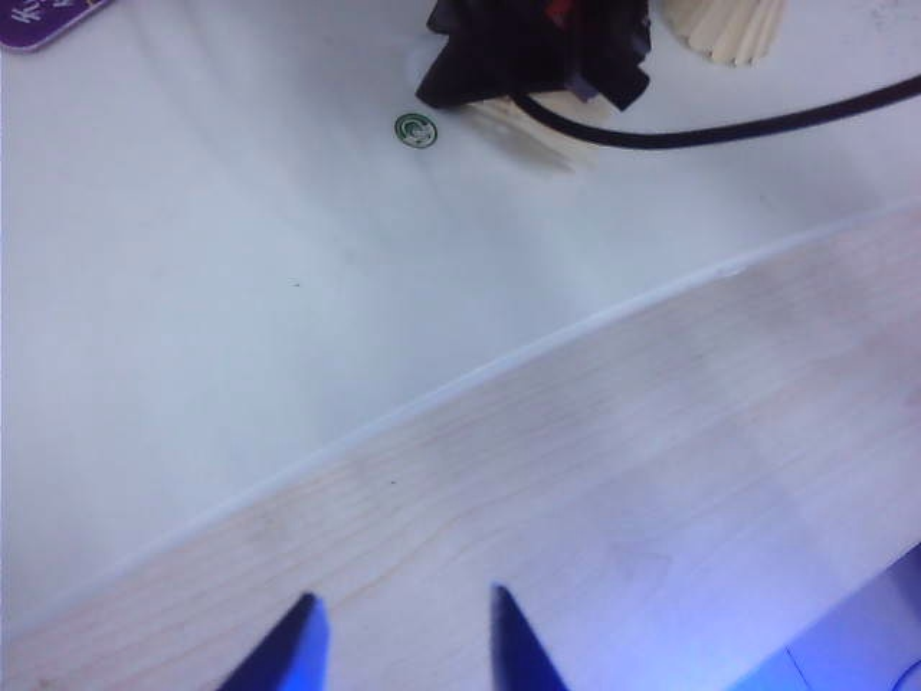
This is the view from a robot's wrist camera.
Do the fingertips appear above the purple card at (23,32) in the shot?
No.
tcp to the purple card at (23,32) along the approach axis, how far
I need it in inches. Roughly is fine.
8 inches ahead.
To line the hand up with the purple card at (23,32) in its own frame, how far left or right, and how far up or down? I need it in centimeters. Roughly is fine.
Move 16 centimeters to the left and 6 centimeters up.
